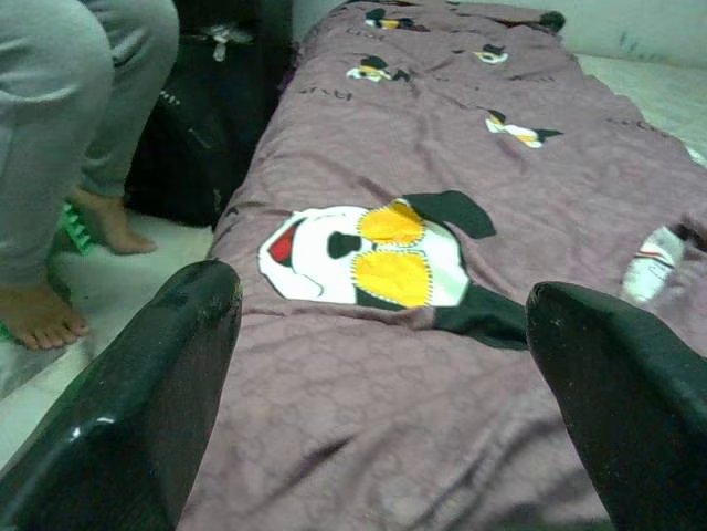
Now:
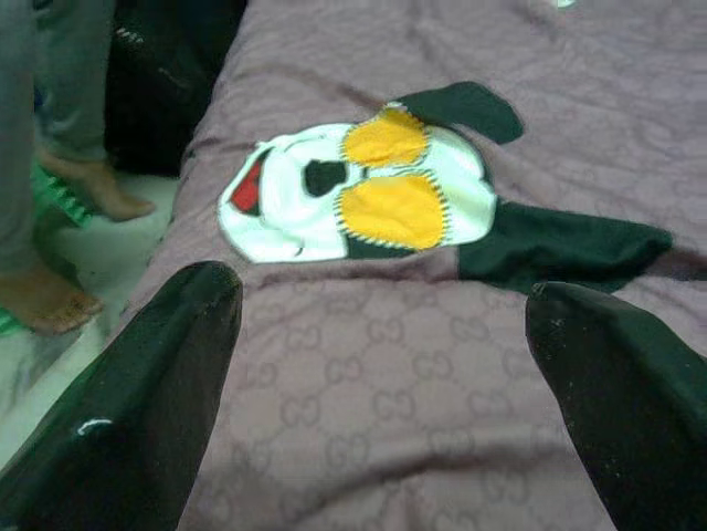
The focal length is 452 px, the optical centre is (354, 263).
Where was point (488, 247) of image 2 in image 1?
[457, 311]
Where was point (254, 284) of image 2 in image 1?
[287, 313]
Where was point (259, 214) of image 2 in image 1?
[290, 264]
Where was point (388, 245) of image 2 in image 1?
[387, 299]
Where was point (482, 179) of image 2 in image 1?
[460, 265]
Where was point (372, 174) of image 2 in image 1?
[379, 248]
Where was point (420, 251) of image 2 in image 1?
[409, 308]
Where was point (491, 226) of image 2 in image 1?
[462, 299]
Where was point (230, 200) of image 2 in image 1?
[268, 251]
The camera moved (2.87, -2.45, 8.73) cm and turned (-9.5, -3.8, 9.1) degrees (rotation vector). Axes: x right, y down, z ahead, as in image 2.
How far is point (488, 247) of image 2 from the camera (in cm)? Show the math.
Same point in image 1: (457, 311)
Lens distortion: small
With the camera's turn undone = (457, 311) rotated by (9.5, 3.8, -9.1) degrees = (489, 217)
Parallax in y = 217 - 247 = -30 px
Pixels from centre = 217 - 263 = -46 px
Depth = (focal length · move down - pixels from centre · move ahead) / parallax = (452 · (-2.45) - (-46) · 8.73) / (-30) = (-1107.4 - (-401.58)) / (-30) = -705.82 / (-30) = 23.5 cm
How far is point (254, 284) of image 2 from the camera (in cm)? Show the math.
Same point in image 1: (287, 313)
Lens distortion: small
With the camera's turn undone = (287, 313) rotated by (9.5, 3.8, -9.1) degrees = (320, 245)
Parallax in x = 320 - 254 = 66 px
Pixels from centre = 320 - 354 = -34 px
Depth = (focal length · move right - pixels from centre · move ahead) / parallax = (452 · 2.87 - (-34) · 8.73) / 66 = (1297.24 - (-296.82)) / 66 = 1594.06 / 66 = 24.2 cm
